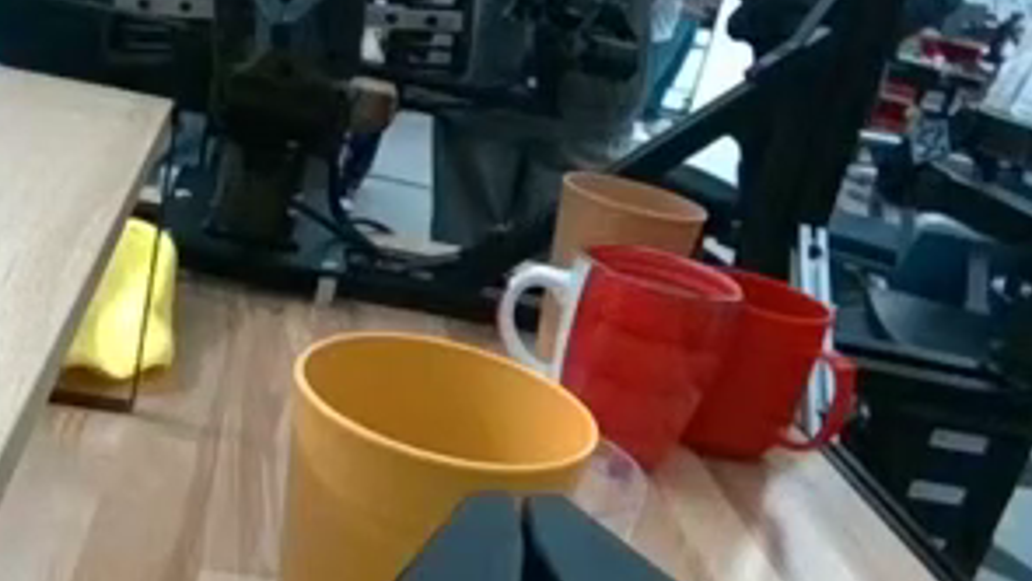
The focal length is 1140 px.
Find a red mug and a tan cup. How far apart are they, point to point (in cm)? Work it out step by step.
Red mug: at (746, 418), depth ≈ 63.7 cm
Tan cup: at (613, 215), depth ≈ 63.0 cm
Gap in the image plane ≈ 13.6 cm
Depth gap = 63.7 − 63.0 = 0.7 cm
Total distance = √(gap in the image plane² + depth gap²) = √(13.6² + 0.7²) = 13.6 cm
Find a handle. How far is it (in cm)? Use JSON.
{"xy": [837, 362], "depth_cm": 62.4}
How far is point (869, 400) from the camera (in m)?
0.838
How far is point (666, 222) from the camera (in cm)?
63.2
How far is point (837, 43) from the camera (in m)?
0.738
